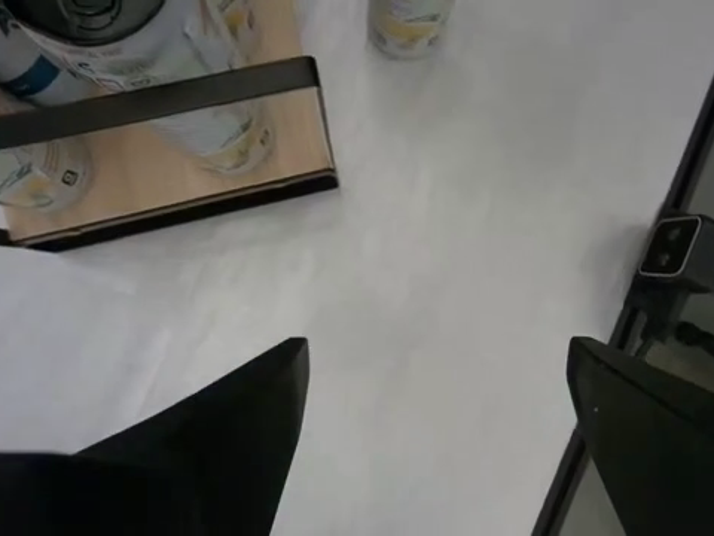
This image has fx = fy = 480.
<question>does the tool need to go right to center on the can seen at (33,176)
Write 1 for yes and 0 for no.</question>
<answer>0</answer>
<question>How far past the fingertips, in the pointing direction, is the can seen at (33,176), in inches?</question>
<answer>5.9</answer>
